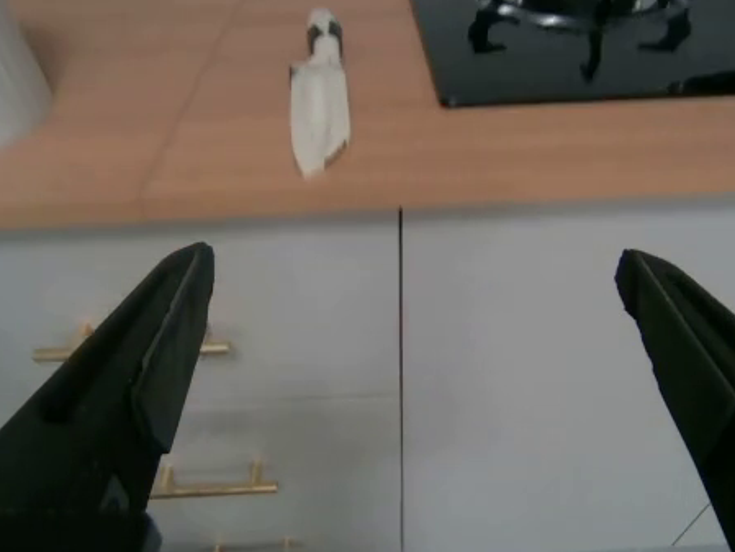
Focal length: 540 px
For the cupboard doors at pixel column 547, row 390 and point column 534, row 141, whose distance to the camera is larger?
The cupboard doors at pixel column 547, row 390.
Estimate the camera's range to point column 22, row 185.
Approx. 334 mm.
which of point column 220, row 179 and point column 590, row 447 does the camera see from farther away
Point column 590, row 447.
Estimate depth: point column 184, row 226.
Approx. 356 mm.
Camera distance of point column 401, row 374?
Approx. 503 mm.
